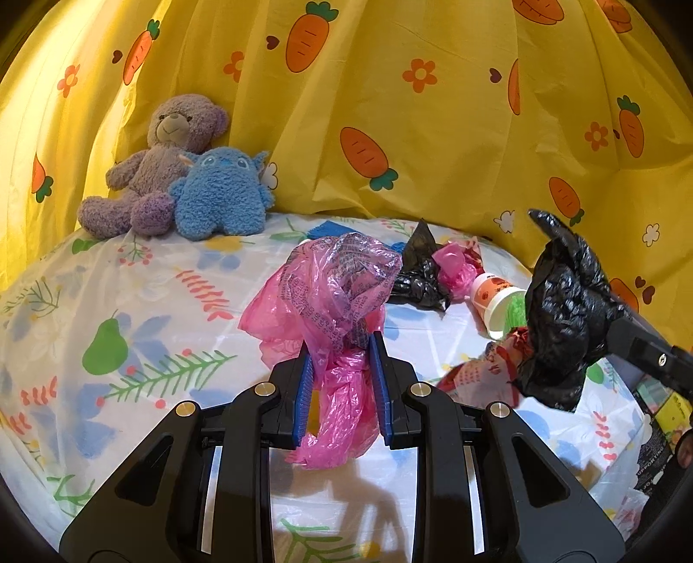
Is the gap between the camera and the spot at pixel (461, 423) smaller than 100 mm?
Yes.
How far away does the yellow carrot-print curtain at pixel (433, 108) sit from the point where this was shot?
About 435 mm.
With the spot at pixel (303, 362) as zero, what's the depth of the spot at pixel (451, 95)?
About 306 mm.
please estimate depth for the crumpled pink bag at pixel (329, 295)
About 101 mm.
Which one is closer up, the spot at pixel (465, 194) or the spot at pixel (515, 308)?
The spot at pixel (515, 308).
depth from camera for the spot at pixel (277, 232)
About 461 mm.
Can you tell how far the spot at pixel (269, 193) is from the camera?
About 474 mm.
